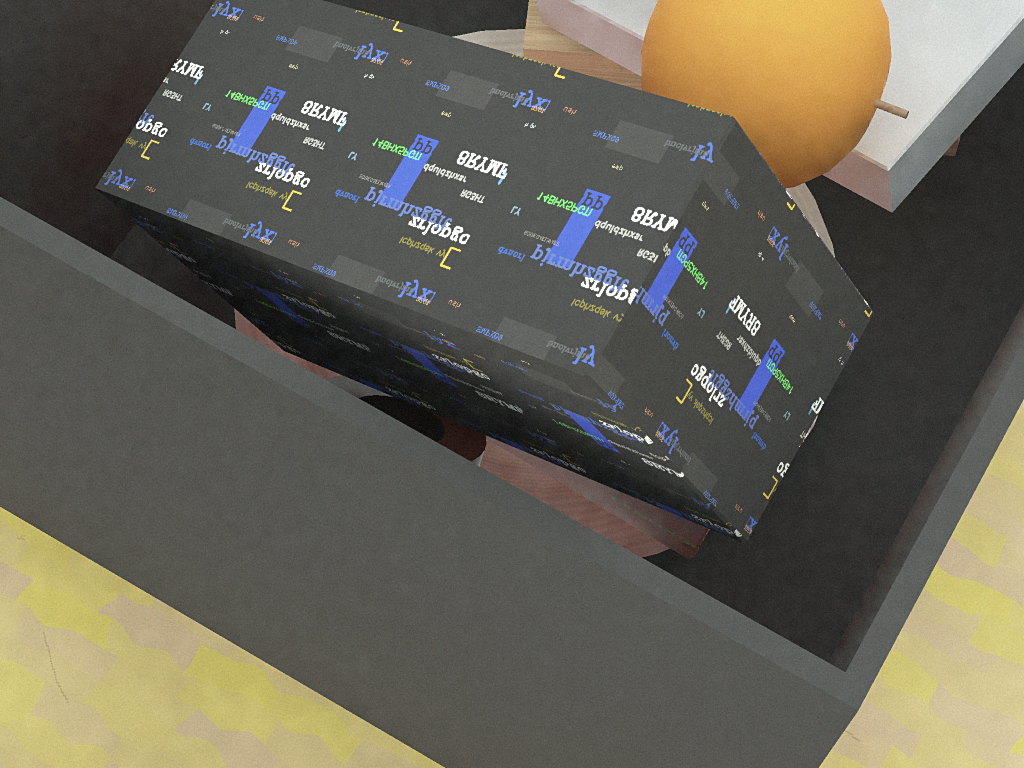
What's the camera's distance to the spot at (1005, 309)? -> Its depth is about 85.5 centimeters.
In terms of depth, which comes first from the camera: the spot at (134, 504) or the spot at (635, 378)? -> Should be the spot at (635, 378).
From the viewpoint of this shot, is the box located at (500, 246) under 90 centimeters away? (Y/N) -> Y.
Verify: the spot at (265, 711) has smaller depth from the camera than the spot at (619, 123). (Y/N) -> N.
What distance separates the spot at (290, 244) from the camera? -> I'd estimate 59.0 centimeters.
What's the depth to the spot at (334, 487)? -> Its depth is about 61.7 centimeters.
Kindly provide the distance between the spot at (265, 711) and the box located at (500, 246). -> Around 26.6 centimeters.
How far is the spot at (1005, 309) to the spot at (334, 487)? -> The distance is about 33.2 centimeters.
